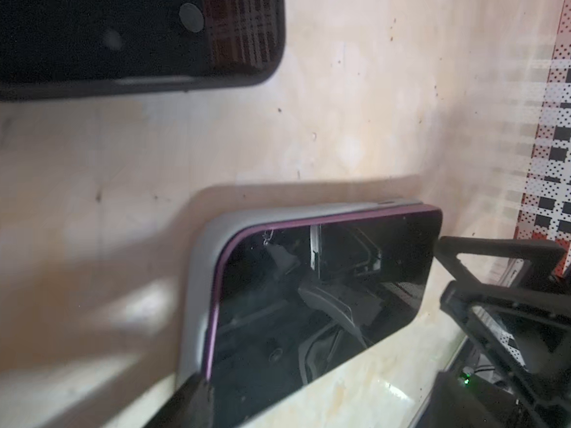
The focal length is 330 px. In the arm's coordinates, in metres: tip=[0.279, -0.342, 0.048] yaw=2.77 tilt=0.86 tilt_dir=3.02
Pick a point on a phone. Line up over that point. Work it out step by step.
Phone: at (308, 280)
Going straight down, the gripper lands at: (257, 351)
Offset right in the image ≈ 0.023 m
Offset up in the image ≈ 0.016 m
Image right, in the arm's axes = (cos(yaw), sin(yaw)) = (cos(2.77), sin(2.77)) = (-0.932, 0.363)
Image up, in the arm's axes = (-sin(yaw), cos(yaw)) = (-0.363, -0.932)
Move = offset right × image right + offset up × image up = 0.023 × (-0.932, 0.363) + 0.016 × (-0.363, -0.932) = (-0.027, -0.007) m
New position = tip + move = (0.279, -0.342) + (-0.027, -0.007) = (0.252, -0.349) m
Distance to move = √((-0.027)² + (-0.007)²) = 0.028 m
Lined up to begin with (within 0.02 m)? 0.028 ≥ 0.02, so no
